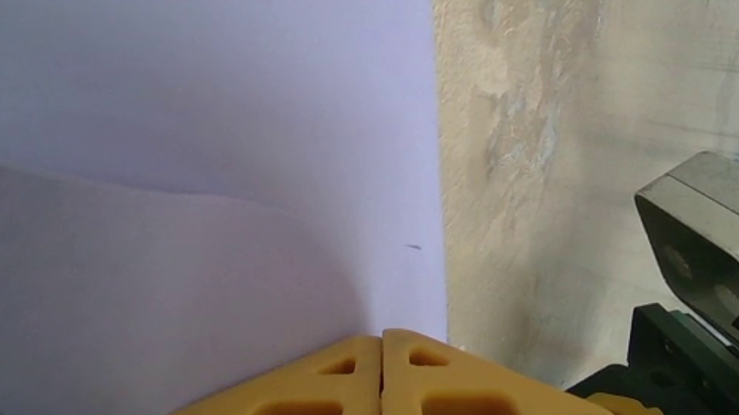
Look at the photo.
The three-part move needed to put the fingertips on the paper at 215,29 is 0.018 meters to the left, 0.055 meters up and 0.006 meters back.
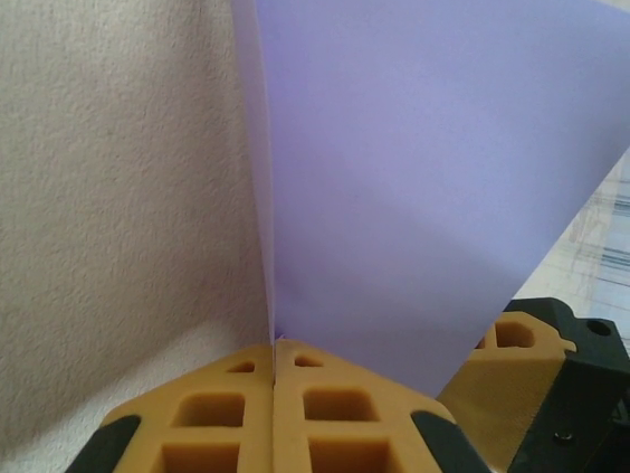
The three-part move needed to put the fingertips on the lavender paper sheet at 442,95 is 0.048 meters to the right, 0.045 meters up and 0.055 meters forward.
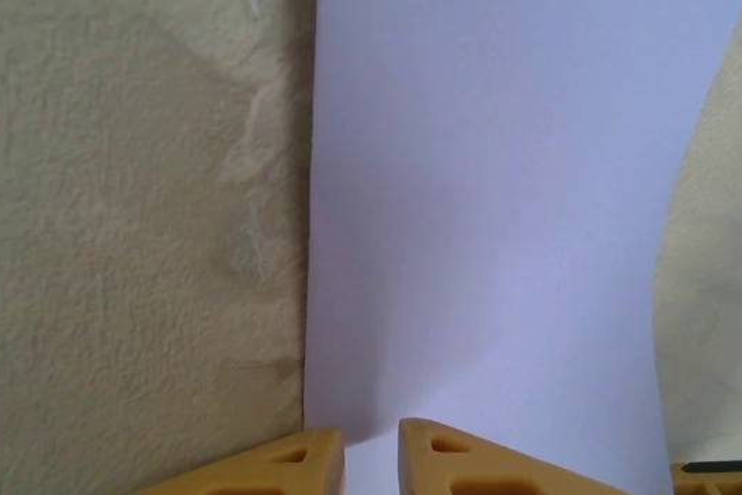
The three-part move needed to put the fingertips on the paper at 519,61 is 0.025 meters to the right, 0.060 meters up and 0.024 meters forward.
